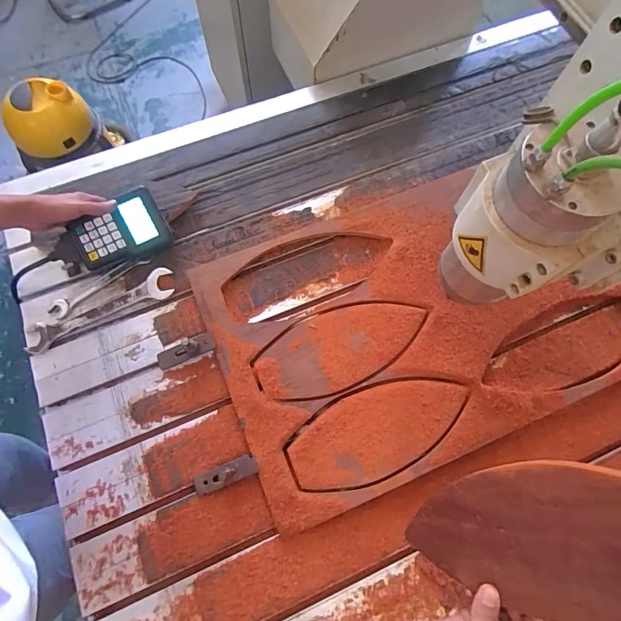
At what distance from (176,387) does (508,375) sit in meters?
0.538

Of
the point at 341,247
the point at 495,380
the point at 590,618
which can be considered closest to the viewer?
the point at 590,618

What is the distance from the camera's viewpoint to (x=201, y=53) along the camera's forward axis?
1952 mm

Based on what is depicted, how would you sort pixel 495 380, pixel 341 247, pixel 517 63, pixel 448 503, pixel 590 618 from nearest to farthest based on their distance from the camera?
pixel 590 618, pixel 448 503, pixel 495 380, pixel 341 247, pixel 517 63

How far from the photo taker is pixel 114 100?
1.798m

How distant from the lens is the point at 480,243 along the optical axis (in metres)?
0.405

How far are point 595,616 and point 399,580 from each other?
12.47 inches

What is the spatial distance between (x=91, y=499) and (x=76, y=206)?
1.443 feet

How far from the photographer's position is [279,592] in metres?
0.544

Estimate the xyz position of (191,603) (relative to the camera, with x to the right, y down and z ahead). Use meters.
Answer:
(-0.163, 0.398, 0.537)

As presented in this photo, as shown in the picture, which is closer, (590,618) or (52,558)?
(590,618)

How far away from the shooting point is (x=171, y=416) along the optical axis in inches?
24.40

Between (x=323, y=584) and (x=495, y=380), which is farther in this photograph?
(x=495, y=380)

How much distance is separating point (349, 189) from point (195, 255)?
0.315 m

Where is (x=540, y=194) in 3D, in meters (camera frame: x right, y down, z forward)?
(0.187, -0.095, 0.322)

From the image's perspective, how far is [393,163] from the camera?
780mm

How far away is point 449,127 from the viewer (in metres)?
0.815

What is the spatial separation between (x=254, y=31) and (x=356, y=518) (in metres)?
1.509

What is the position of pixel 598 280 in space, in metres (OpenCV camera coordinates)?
(0.308, -0.032, 0.423)

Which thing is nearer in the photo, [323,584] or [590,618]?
[590,618]

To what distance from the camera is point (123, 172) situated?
75.6 cm

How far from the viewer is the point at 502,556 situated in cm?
35.5

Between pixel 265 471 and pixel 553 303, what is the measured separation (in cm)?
54.8
